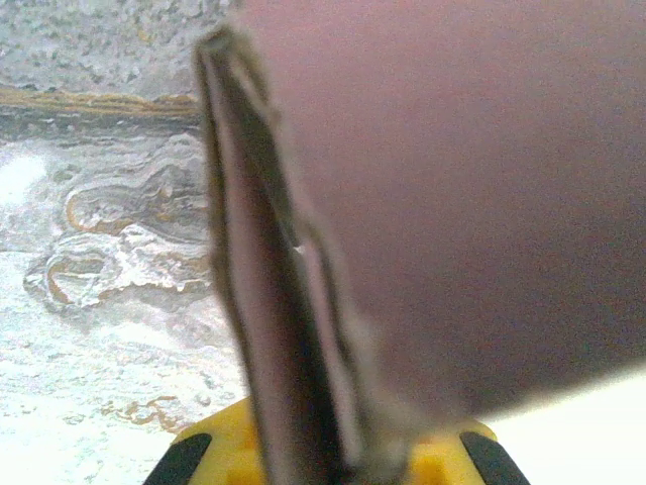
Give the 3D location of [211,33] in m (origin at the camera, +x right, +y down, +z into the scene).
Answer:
(-0.029, -0.051, 0.097)

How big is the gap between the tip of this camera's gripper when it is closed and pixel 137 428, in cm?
10.6

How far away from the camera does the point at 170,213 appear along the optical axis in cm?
11.7

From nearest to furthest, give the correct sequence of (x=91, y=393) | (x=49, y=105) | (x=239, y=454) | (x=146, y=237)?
(x=239, y=454)
(x=49, y=105)
(x=146, y=237)
(x=91, y=393)

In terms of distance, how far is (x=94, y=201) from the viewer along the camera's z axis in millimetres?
111

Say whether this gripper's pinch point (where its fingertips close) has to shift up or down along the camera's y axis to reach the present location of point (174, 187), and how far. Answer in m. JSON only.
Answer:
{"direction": "up", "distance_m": 0.051}

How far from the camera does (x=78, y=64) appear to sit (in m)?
0.095

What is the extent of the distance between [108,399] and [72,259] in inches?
2.38

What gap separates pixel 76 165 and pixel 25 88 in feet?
0.067

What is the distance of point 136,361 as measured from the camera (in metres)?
0.140

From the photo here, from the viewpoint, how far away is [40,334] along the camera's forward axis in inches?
5.04

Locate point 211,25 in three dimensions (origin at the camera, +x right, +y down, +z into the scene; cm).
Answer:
(-2.8, -5.3, 9.6)

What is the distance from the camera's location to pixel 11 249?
0.371 ft

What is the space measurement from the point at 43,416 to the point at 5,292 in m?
0.055

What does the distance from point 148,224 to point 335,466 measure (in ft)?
0.295

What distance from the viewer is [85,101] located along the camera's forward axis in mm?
99

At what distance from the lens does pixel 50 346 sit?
131 millimetres

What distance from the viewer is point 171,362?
0.468 feet

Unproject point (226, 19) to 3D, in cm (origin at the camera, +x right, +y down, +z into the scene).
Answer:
(-2.5, -5.4, 9.6)

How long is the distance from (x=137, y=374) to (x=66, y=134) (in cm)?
8.6

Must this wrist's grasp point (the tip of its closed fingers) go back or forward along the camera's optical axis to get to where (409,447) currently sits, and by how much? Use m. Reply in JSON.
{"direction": "back", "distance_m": 0.033}

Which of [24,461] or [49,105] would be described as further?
[24,461]

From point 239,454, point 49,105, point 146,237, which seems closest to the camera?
point 239,454

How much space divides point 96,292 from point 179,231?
34 mm

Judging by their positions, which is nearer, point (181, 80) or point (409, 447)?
point (409, 447)

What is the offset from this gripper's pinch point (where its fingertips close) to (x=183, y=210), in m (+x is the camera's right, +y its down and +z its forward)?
(-0.044, -0.045, 0.024)
